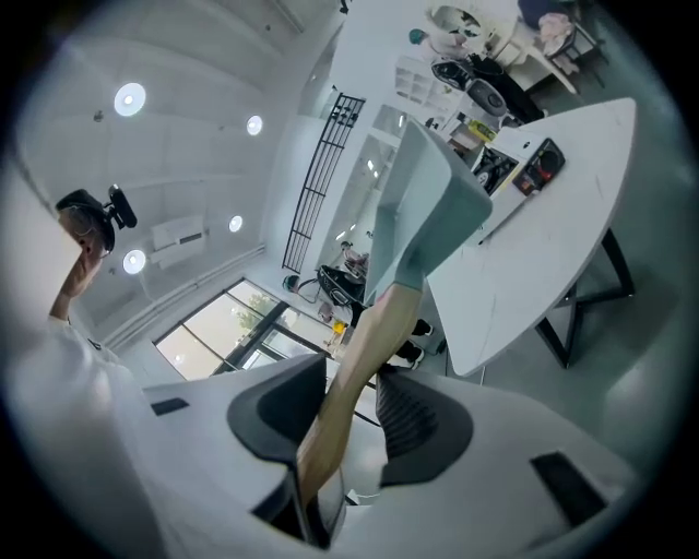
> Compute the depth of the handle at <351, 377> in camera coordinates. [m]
About 0.09 m.
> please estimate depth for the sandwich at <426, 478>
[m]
I can't find the sandwich in this picture.
